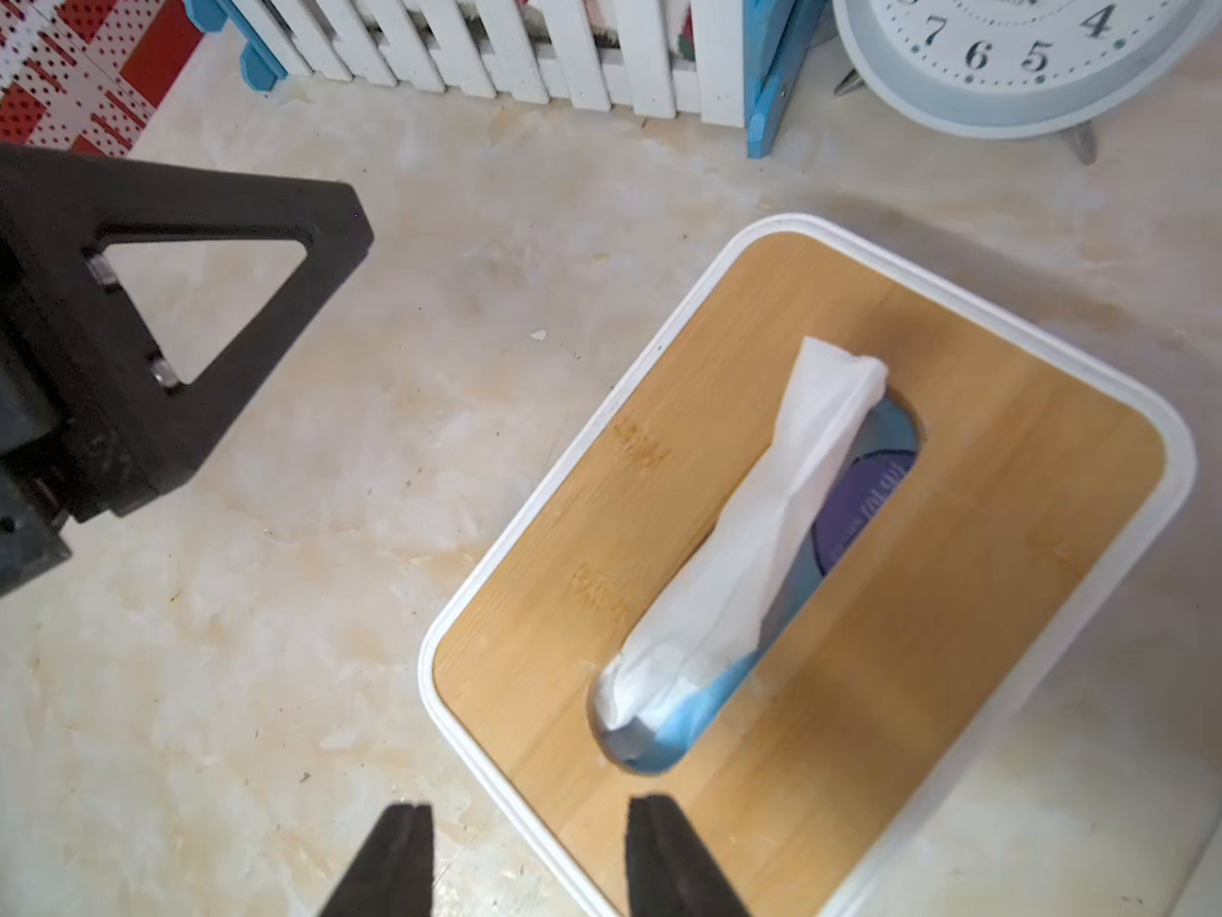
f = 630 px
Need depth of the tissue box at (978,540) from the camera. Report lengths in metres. 0.157 m
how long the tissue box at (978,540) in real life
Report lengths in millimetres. 187 mm
